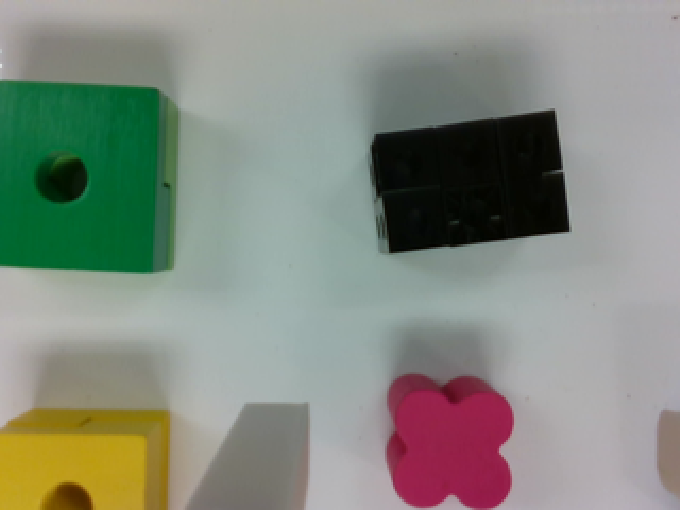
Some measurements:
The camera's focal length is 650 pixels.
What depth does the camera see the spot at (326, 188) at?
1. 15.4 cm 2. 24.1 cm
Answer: 2. 24.1 cm
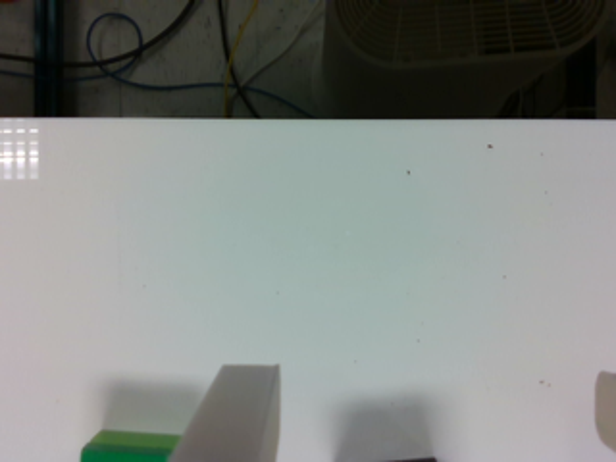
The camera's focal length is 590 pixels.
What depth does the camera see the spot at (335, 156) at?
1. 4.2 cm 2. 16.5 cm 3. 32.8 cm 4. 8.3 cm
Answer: 3. 32.8 cm
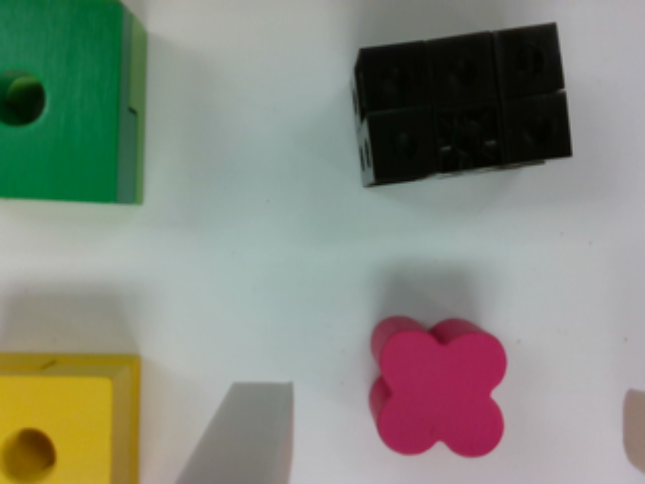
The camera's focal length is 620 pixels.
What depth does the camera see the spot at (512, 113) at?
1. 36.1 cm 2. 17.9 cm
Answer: 2. 17.9 cm
